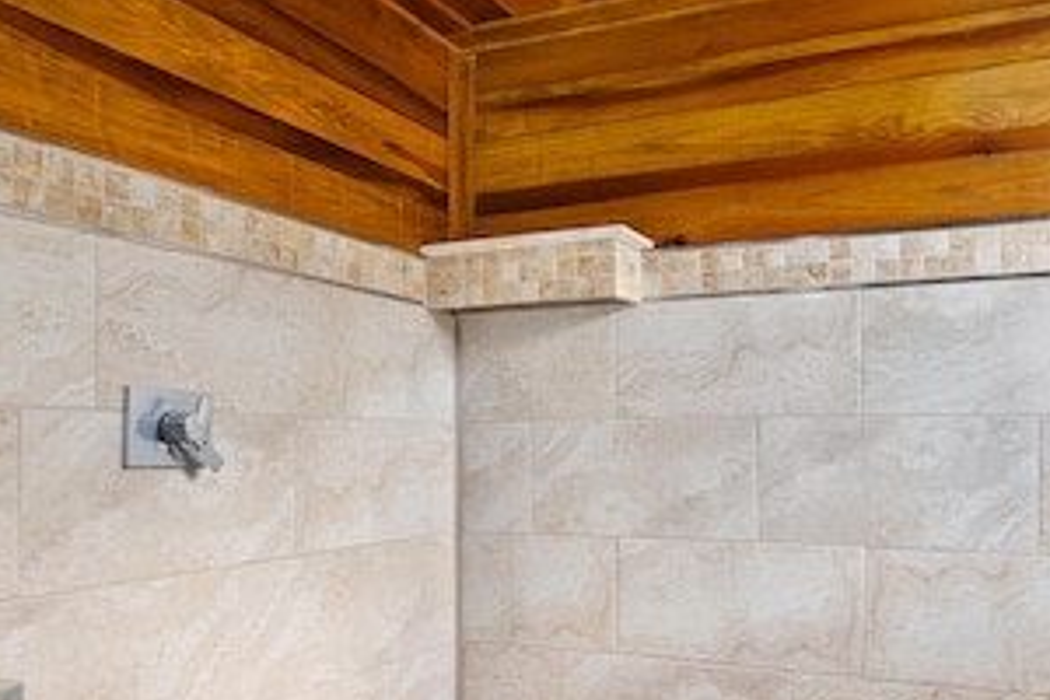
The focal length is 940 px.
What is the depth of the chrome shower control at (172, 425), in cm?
179.1
